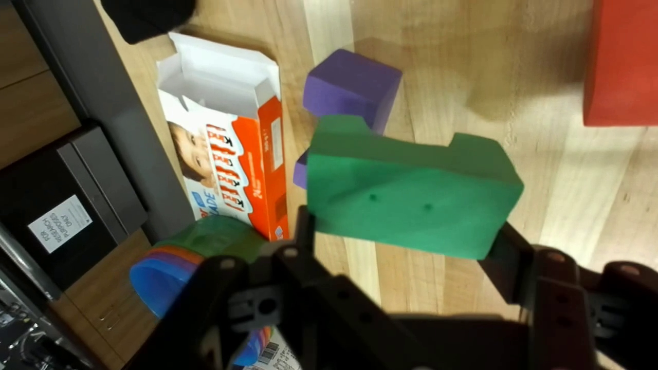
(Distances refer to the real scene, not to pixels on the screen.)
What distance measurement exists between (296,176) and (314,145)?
0.277 ft

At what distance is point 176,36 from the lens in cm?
24.6

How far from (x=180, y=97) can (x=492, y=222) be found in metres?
0.203

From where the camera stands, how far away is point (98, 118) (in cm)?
227.6

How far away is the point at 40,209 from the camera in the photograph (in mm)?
2020

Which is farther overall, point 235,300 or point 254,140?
point 254,140

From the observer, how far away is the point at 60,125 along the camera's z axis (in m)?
2.120

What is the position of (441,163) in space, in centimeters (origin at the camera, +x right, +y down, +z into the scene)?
(4.0, -0.8, 13.4)

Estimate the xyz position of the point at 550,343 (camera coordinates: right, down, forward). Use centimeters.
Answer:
(4.4, 3.1, 7.5)

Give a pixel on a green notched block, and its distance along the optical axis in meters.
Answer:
(411, 200), 0.137 meters

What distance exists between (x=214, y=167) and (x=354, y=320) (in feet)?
0.699

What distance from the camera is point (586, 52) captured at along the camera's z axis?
155 millimetres

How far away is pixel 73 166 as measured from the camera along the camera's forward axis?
2.156 m

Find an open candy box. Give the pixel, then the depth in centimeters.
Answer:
(221, 139), 24.9 centimeters

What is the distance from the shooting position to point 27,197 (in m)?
1.949

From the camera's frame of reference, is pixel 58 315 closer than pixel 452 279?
No

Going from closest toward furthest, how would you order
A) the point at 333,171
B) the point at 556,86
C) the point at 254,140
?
the point at 333,171, the point at 556,86, the point at 254,140

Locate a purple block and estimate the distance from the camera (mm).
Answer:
[351,85], 173 mm

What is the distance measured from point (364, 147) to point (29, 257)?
2.499 meters

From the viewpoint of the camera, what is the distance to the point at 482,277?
25.7 centimetres
